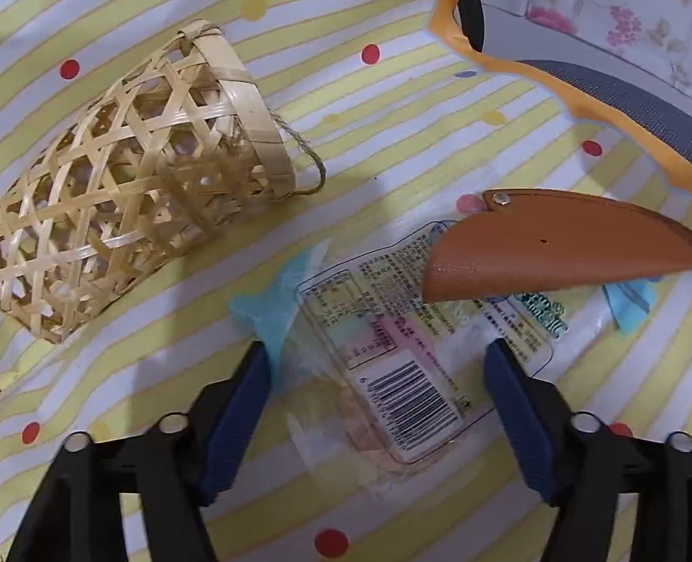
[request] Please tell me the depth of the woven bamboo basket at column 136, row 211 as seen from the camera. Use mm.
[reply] 104 millimetres.
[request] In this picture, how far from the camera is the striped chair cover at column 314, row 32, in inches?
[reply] 6.8 inches.
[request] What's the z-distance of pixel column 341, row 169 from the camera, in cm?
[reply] 17.4 centimetres.
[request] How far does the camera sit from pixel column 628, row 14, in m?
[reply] 0.242 metres.
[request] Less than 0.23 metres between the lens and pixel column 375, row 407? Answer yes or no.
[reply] Yes.
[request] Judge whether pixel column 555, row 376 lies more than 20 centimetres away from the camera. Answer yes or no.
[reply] No.
